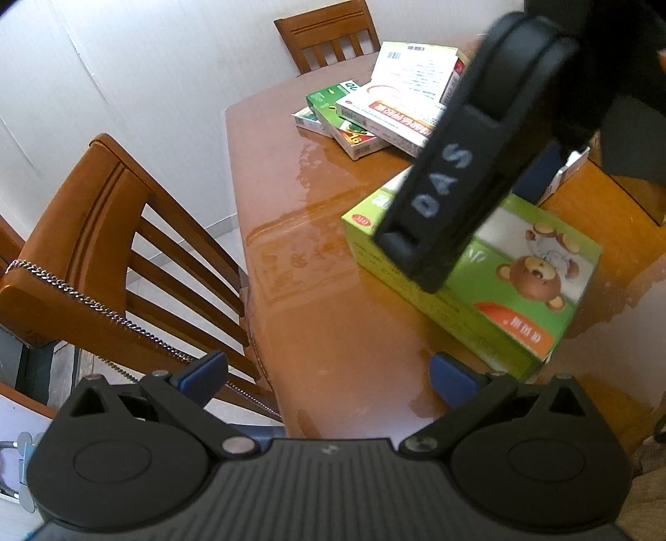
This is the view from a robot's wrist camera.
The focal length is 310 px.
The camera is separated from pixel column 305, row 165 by 32.6 centimetres.
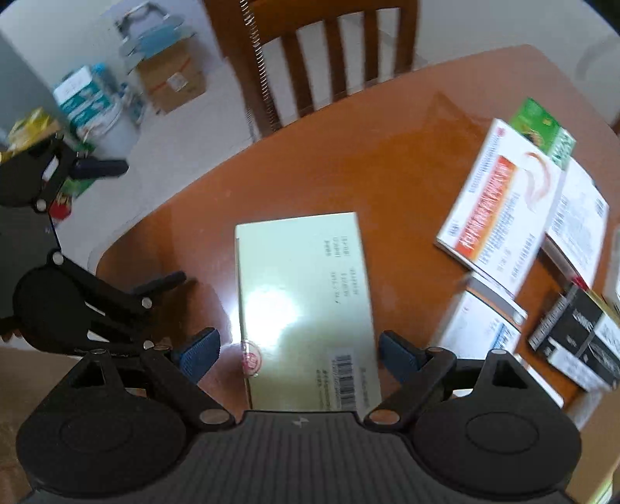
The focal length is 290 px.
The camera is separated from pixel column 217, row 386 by 20.0 centimetres.
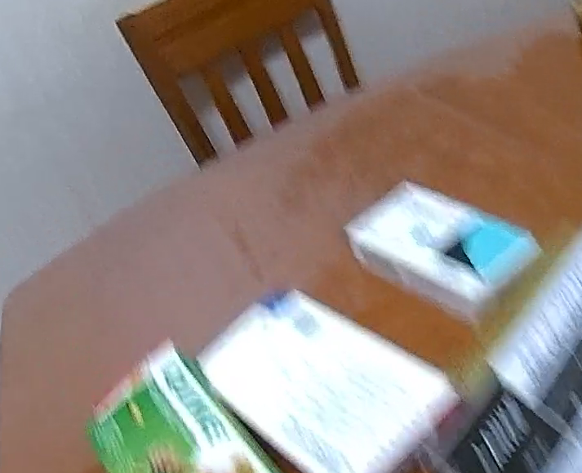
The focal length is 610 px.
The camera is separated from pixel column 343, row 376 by 27.1 centimetres.
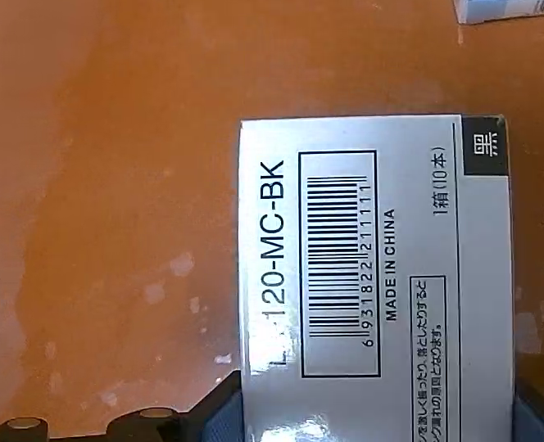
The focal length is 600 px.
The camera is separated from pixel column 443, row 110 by 19.0 centimetres.
